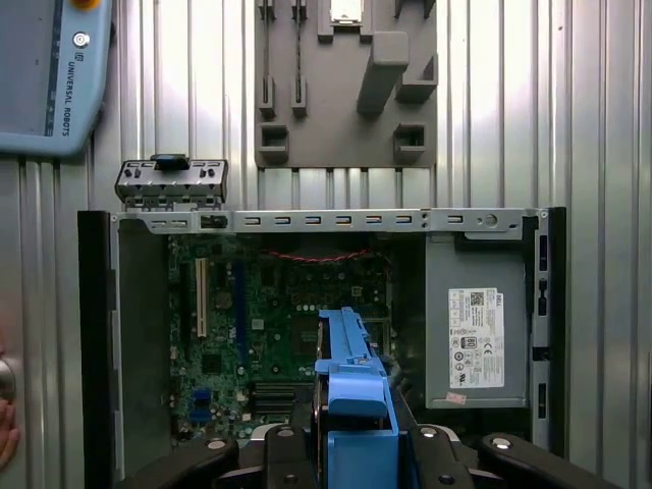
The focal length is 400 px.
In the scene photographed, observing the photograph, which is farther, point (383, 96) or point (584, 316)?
point (584, 316)

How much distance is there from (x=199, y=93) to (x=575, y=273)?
0.488m

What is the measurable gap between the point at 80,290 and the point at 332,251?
0.242m

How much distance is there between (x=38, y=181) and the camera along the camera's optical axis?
464mm

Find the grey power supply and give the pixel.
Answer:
(479, 336)

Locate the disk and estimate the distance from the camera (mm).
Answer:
[351,383], 120 mm

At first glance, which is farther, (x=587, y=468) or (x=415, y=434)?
(x=587, y=468)

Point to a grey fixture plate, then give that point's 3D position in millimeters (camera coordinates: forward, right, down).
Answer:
[346, 92], at (455, 24, -179)

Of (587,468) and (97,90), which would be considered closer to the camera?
(97,90)

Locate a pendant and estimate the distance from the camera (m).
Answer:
(51,71), 0.429 m

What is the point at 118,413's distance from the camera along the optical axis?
0.302m

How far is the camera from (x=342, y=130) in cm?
45.8

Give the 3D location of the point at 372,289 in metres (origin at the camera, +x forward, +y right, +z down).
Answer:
(0.449, 0.051, 0.044)

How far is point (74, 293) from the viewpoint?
46.8 cm

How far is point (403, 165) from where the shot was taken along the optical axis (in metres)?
0.462

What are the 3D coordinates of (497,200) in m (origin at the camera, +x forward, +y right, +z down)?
(0.468, 0.200, -0.058)

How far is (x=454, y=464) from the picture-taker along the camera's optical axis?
0.094m

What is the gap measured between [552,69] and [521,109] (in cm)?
6.0

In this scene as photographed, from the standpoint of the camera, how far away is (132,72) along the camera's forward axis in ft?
1.522

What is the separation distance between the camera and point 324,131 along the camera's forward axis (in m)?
0.457

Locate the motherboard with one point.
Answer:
[275, 326]

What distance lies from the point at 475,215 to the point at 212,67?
34.9 cm
